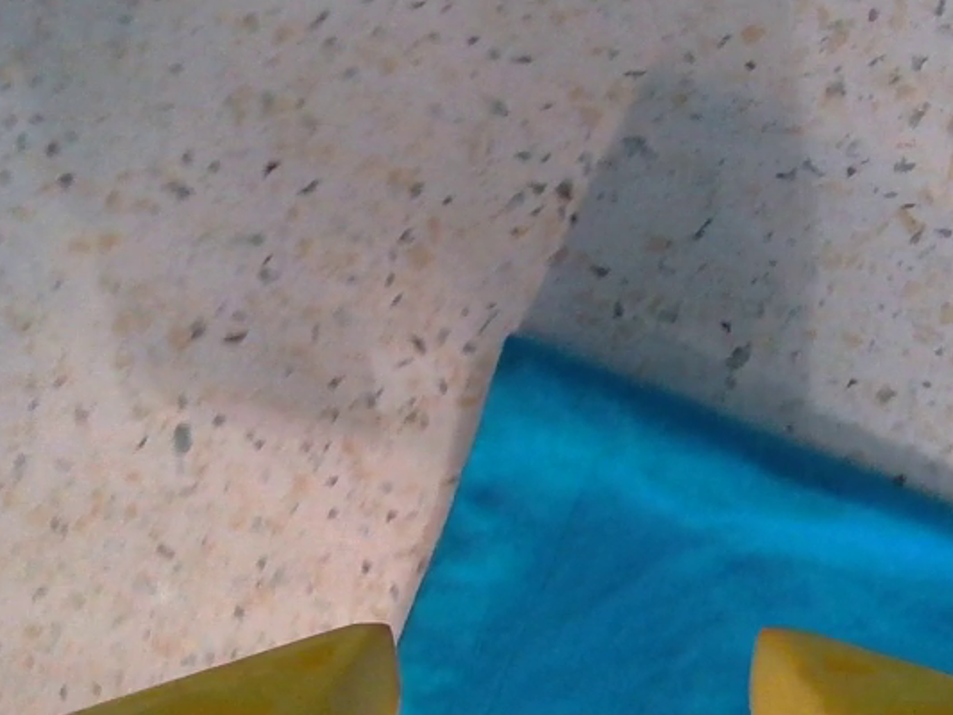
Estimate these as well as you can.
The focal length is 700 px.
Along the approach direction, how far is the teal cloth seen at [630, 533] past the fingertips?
2.6 centimetres
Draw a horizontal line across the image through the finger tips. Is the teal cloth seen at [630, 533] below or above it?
above
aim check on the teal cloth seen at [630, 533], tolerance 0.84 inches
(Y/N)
Y
